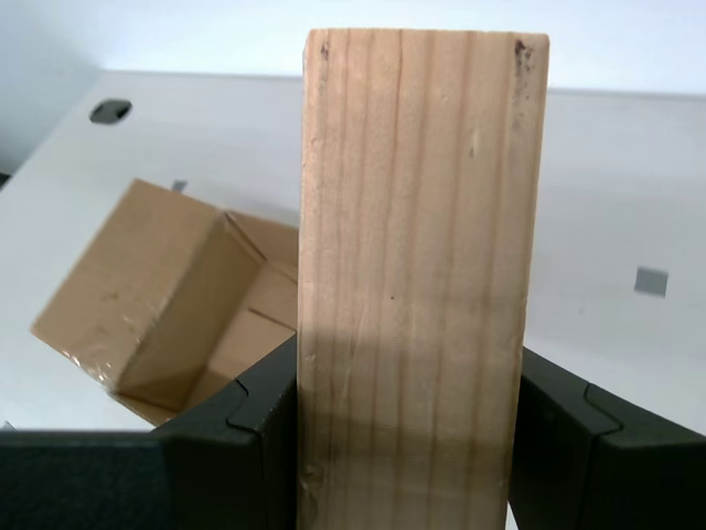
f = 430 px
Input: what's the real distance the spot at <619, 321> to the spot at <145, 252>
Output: about 0.423 meters
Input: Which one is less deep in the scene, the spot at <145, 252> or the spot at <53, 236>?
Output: the spot at <145, 252>
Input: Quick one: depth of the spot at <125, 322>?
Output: about 0.343 meters
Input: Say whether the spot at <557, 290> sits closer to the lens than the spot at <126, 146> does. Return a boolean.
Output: true
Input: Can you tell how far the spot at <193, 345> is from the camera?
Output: about 0.406 meters
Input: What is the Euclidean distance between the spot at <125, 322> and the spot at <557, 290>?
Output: about 0.387 meters
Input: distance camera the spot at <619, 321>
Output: about 0.389 meters
